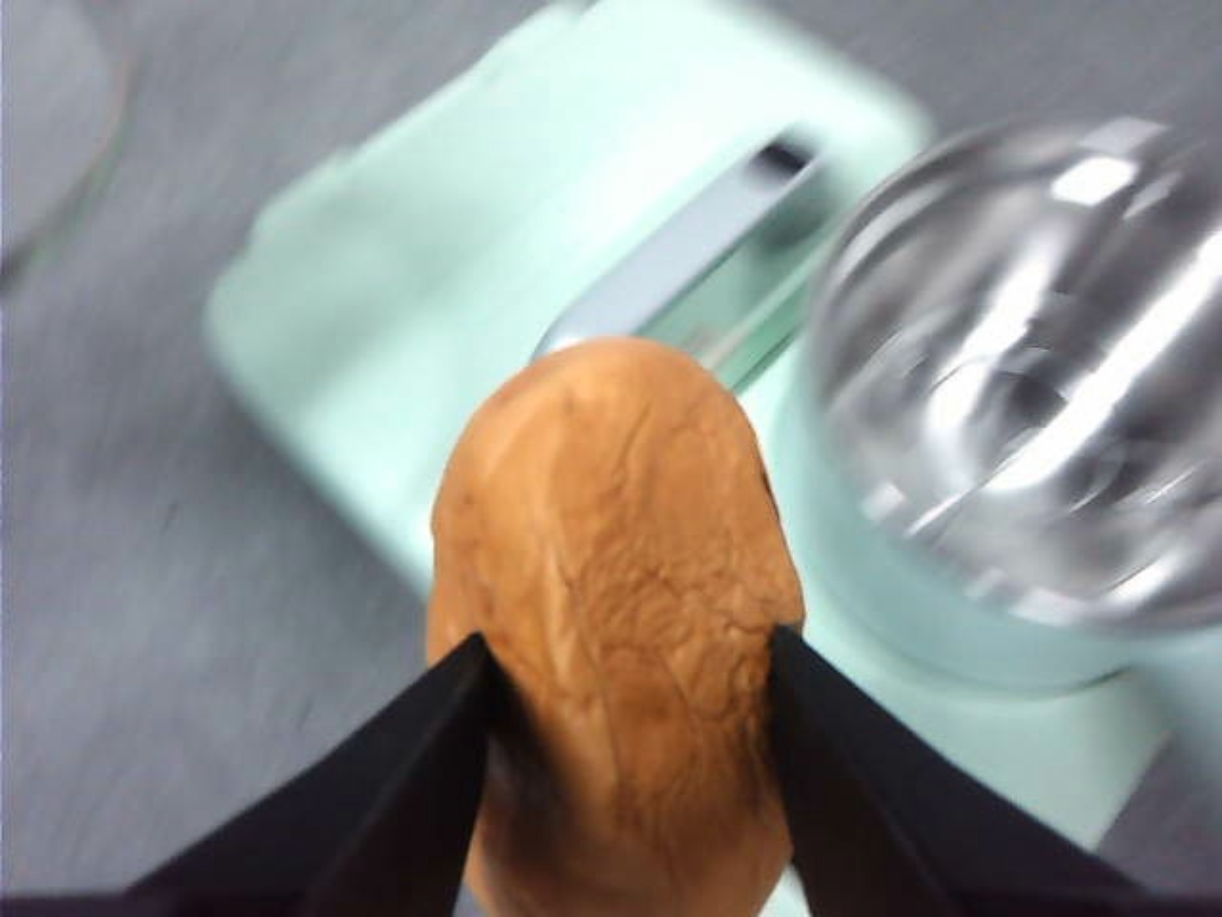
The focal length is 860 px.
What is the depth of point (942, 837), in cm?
7.3
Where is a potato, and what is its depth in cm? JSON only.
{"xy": [611, 612], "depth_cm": 10.5}
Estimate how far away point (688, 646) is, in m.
0.107
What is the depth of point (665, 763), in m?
0.103
